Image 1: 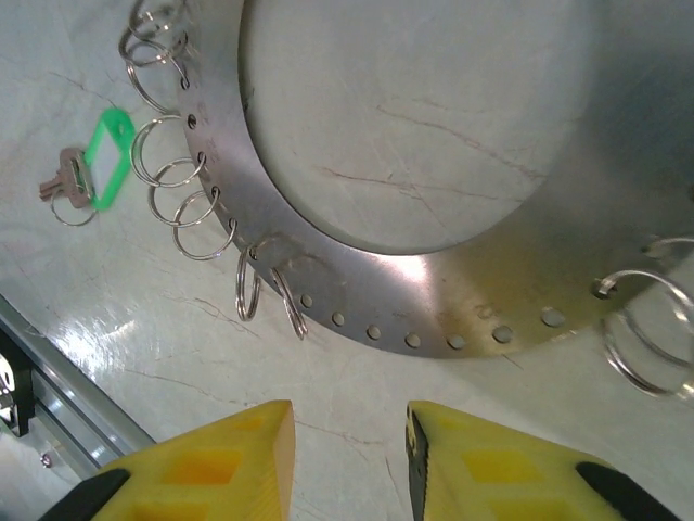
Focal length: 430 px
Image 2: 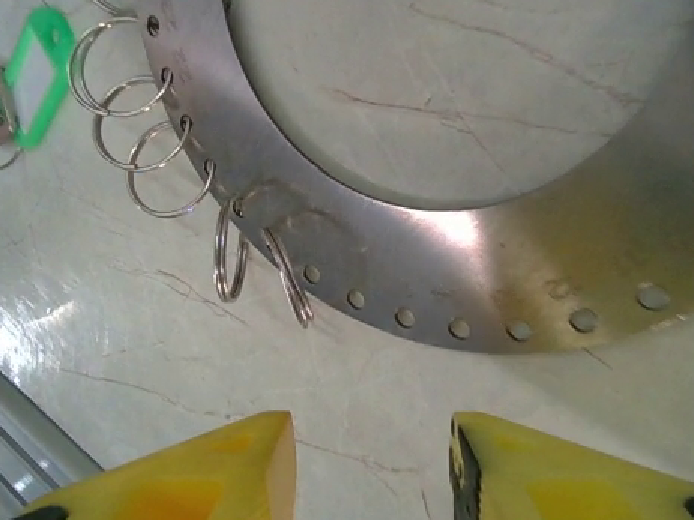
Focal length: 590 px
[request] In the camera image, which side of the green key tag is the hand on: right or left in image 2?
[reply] right
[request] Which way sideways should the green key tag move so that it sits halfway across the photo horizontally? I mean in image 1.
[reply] right
